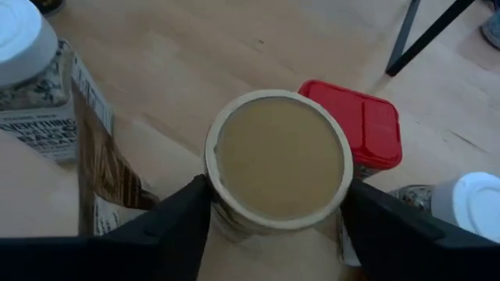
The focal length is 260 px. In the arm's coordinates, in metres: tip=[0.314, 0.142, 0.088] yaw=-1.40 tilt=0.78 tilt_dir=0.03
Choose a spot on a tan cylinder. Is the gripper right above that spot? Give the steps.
Tan cylinder: at (278, 159)
Going straight down, the gripper lands at: (277, 184)
Error right in the image ~ -0.003 m
Error up in the image ~ 0.006 m
Image right, in the arm's axes = (cos(yaw), sin(yaw)) = (cos(-1.40), sin(-1.40)) = (0.170, -0.985)
Image up, in the arm's axes = (-sin(yaw), cos(yaw)) = (0.985, 0.170)
Move = error right * image right + error up * image up = -0.003 * (0.170, -0.985) + 0.006 * (0.985, 0.170) = (0.005, 0.004) m
New position = tip + move = (0.314, 0.142) + (0.005, 0.004) = (0.319, 0.146) m
Distance to move = sqrt(0.005**2 + 0.004**2) = 0.006 m
Lined up (within 0.02 m)? 0.006 < 0.02, so yes
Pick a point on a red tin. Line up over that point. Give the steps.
Red tin: at (359, 133)
Going straight down, the gripper lands at: (277, 184)
Error right in the image ~ 0.055 m
Error up in the image ~ 0.037 m
Image right, in the arm's axes = (cos(yaw), sin(yaw)) = (cos(-1.40), sin(-1.40)) = (0.170, -0.985)
Image up, in the arm's axes = (-sin(yaw), cos(yaw)) = (0.985, 0.170)
Move = error right * image right + error up * image up = 0.055 * (0.170, -0.985) + 0.037 * (0.985, 0.170) = (0.046, -0.048) m
New position = tip + move = (0.314, 0.142) + (0.046, -0.048) = (0.360, 0.094) m
Distance to move = sqrt(0.046**2 + (-0.048)**2) = 0.066 m
Lined up to begin with (within 0.02 m)? 0.066 >= 0.02, so no
